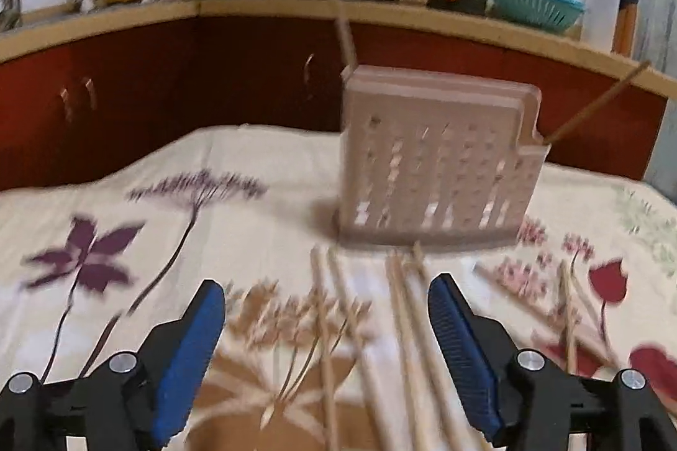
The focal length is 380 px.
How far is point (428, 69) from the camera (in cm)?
69.6
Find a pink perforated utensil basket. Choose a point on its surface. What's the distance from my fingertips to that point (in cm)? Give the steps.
Where the fingertips would meet: at (323, 289), depth ~ 13.1 cm
Pink perforated utensil basket: at (444, 157), depth ~ 28.5 cm
Ahead = object depth - fingertip depth = 28.5 - 13.1 = 15.4 cm
Right of the fingertips ~ 9.3 cm
Down from the fingertips ~ -6.0 cm
Total distance = sqrt(ahead**2 + right**2 + down**2) = sqrt(15.4**2 + 9.3**2 + (-6.0)**2) = 19.0 cm
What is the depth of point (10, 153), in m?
0.492
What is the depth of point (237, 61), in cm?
87.0
